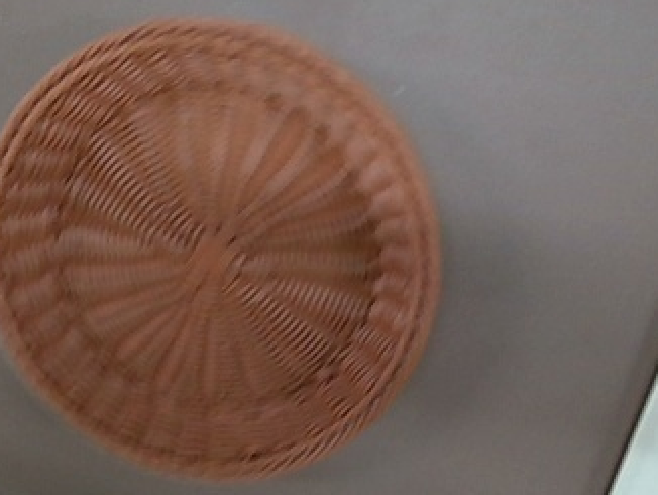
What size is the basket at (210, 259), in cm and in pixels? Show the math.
Real size: about 29.2 cm
Edges: (12, 116), (407, 379)
Size in the image = sqrt((407 - 12)^2 + (379 - 116)^2) = 475 px
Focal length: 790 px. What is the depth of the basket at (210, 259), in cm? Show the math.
Distance from the camera = focal length * real size / size in the image = 790 * 29.2 / 475 = 48.6 cm
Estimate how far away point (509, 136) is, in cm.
50.2
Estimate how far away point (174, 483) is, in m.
0.607
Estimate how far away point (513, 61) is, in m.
0.486
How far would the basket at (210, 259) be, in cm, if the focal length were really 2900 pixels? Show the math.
Distance from the camera = focal length * real size / size in the image = 2900 * 29.2 / 475 = 178.3 cm
